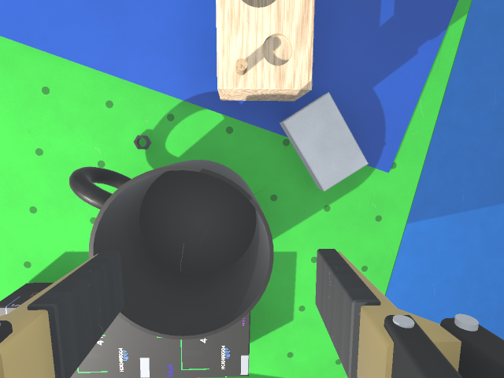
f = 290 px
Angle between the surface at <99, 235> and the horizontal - 90°
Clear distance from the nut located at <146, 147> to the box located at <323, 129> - 93 millimeters
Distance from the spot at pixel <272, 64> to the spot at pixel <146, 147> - 104 millimeters
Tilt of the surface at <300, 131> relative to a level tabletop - 0°
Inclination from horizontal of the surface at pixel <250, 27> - 0°
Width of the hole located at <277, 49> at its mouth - 17 millimeters
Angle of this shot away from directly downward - 10°
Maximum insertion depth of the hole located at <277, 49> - 4 millimeters
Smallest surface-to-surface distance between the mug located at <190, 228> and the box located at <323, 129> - 43 millimeters
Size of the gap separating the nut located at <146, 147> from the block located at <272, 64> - 58 millimeters
